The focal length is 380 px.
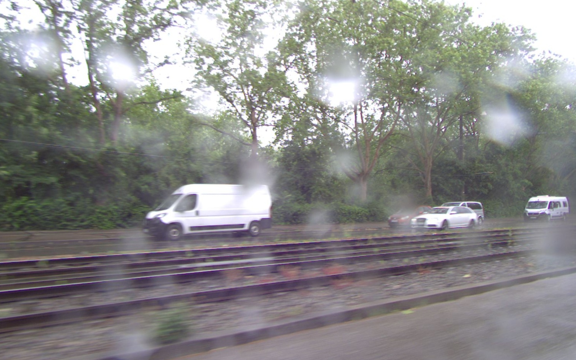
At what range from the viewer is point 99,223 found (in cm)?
1922

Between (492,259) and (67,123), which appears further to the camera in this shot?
(67,123)

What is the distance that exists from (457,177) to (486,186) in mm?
7905

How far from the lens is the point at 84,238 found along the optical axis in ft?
50.7

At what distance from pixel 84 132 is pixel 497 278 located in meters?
17.8

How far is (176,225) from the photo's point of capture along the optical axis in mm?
15858

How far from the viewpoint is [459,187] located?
138 ft

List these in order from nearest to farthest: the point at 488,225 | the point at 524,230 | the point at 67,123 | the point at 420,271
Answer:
the point at 420,271 → the point at 524,230 → the point at 67,123 → the point at 488,225

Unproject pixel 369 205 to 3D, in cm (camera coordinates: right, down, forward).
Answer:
(673, 205, 3170)

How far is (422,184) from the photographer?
37172 mm

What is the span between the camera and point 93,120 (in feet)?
63.1

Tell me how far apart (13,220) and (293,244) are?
14154 millimetres

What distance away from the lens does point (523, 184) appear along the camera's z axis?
49880mm

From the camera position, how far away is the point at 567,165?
64194 millimetres

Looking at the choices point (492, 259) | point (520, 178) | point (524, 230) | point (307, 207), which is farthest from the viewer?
point (520, 178)

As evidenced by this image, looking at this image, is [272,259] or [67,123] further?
[67,123]

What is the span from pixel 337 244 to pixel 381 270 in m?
3.52

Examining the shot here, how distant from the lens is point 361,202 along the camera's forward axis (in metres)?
32.1

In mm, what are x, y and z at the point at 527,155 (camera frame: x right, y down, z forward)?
(29818, -2915, 48899)

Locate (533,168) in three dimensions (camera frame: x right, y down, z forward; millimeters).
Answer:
(34585, -1457, 55348)

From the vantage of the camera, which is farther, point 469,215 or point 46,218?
point 469,215

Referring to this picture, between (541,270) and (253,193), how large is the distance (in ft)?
41.4

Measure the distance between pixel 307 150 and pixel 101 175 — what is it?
16.4m
